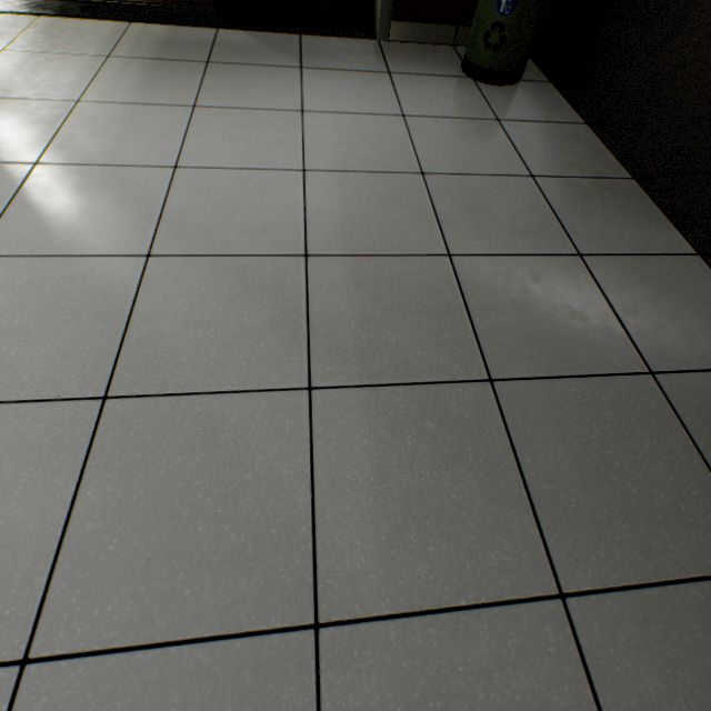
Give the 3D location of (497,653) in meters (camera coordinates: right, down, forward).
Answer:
(0.27, 0.56, 0.67)

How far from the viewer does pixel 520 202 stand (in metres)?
1.46

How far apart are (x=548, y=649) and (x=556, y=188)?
1.63 metres

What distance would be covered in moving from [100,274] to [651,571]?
5.30ft

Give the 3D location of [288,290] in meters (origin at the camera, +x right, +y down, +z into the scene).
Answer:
(-0.21, -0.20, 1.11)

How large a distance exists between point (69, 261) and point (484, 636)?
1.47 metres

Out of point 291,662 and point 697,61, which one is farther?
point 697,61

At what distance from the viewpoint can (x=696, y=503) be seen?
2.80 ft

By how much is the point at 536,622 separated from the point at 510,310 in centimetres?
81

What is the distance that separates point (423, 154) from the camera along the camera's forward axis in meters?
1.60

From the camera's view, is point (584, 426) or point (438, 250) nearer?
point (584, 426)

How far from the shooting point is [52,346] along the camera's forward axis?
940 mm

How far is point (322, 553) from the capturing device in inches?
29.0

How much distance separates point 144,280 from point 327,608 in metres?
1.01

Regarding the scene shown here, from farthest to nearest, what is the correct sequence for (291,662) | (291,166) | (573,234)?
(291,166) → (573,234) → (291,662)

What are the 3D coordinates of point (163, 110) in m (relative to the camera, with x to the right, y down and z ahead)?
(-0.88, -1.12, 1.62)

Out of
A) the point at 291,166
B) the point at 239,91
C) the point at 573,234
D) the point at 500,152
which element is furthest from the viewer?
the point at 239,91

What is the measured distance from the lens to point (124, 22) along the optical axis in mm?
2127

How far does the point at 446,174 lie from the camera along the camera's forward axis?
5.01ft

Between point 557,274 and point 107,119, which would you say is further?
point 107,119

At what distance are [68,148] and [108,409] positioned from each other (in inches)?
48.3

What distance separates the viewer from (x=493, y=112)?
6.17 feet

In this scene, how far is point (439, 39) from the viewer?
2316 mm
